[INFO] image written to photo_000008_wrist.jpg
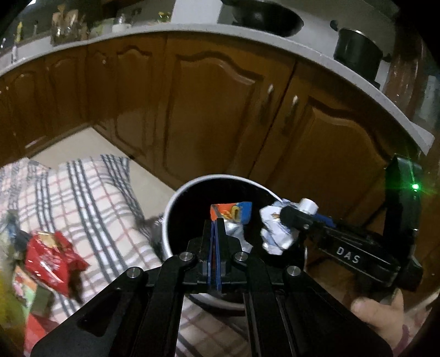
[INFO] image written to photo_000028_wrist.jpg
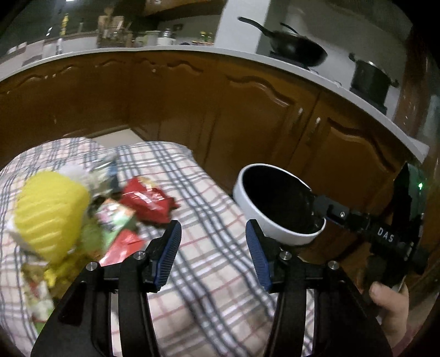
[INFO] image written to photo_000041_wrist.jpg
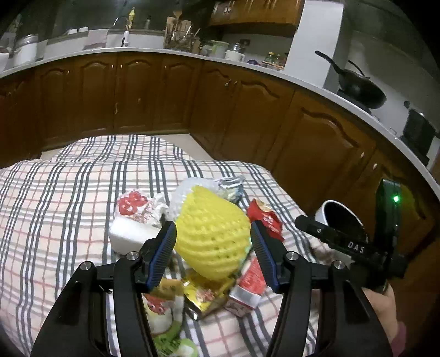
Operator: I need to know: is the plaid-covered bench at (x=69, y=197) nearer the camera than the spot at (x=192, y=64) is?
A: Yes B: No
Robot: A: Yes
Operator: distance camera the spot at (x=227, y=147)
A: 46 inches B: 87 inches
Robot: A: 46 inches
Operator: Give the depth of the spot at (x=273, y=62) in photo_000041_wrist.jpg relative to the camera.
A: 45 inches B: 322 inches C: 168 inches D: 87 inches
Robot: A: 45 inches
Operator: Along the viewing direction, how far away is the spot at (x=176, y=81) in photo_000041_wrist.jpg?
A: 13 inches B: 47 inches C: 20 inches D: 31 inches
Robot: B: 47 inches
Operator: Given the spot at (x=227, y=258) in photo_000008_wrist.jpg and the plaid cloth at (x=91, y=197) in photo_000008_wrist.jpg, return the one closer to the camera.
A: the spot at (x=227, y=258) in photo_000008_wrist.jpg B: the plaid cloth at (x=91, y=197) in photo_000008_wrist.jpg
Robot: A: the spot at (x=227, y=258) in photo_000008_wrist.jpg
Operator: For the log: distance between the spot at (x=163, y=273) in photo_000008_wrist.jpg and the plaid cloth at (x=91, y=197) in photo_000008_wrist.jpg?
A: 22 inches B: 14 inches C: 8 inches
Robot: C: 8 inches
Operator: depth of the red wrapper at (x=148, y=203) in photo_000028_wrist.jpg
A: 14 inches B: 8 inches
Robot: B: 8 inches
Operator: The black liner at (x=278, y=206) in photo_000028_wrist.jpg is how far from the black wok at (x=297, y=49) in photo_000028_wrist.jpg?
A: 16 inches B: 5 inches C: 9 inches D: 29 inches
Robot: D: 29 inches
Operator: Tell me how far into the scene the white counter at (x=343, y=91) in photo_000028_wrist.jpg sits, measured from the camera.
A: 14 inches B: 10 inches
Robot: A: 14 inches
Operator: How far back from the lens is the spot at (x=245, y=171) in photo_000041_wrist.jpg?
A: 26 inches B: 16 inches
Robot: B: 16 inches
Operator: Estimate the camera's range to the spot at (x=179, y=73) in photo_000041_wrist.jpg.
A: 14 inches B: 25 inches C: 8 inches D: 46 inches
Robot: D: 46 inches
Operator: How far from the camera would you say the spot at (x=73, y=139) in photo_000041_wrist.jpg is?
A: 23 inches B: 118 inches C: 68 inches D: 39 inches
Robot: D: 39 inches
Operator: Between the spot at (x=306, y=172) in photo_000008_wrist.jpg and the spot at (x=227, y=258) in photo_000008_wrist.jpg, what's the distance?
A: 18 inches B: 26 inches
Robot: A: 18 inches
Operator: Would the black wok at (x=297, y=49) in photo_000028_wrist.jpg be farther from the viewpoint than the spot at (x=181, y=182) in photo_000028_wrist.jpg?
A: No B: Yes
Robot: B: Yes
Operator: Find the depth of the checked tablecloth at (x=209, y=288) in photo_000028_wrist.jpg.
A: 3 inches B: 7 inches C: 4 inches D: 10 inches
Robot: B: 7 inches
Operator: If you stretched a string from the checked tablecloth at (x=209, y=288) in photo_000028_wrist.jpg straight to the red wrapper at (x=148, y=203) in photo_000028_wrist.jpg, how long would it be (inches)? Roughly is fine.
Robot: 5 inches.
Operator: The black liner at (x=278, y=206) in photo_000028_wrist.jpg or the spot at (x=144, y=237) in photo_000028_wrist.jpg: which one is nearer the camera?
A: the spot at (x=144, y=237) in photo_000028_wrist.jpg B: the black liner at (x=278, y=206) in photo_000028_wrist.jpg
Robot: A: the spot at (x=144, y=237) in photo_000028_wrist.jpg
